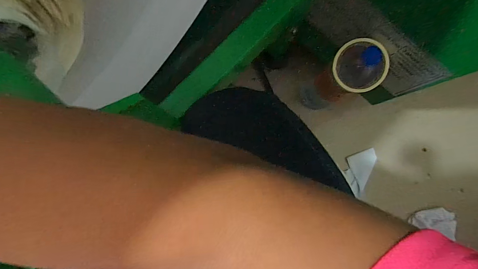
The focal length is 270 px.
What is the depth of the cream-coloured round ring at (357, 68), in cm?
45.9
